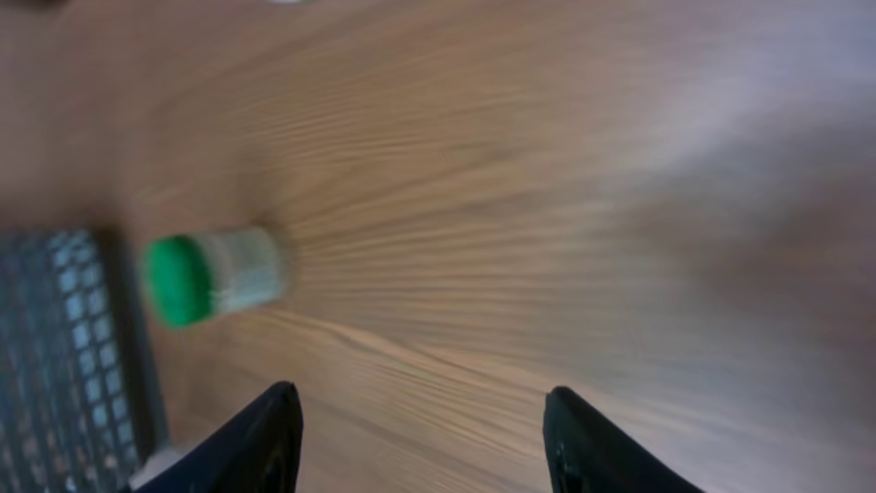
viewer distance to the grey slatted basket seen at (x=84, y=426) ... 21.6 inches
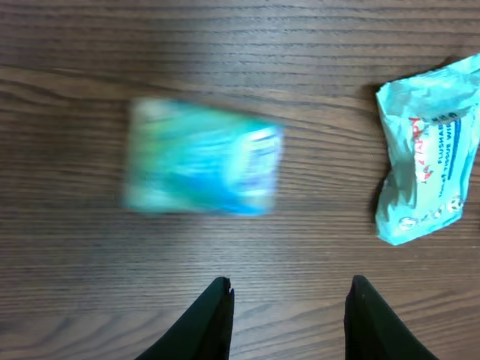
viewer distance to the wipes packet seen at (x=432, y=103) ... 8.1 inches
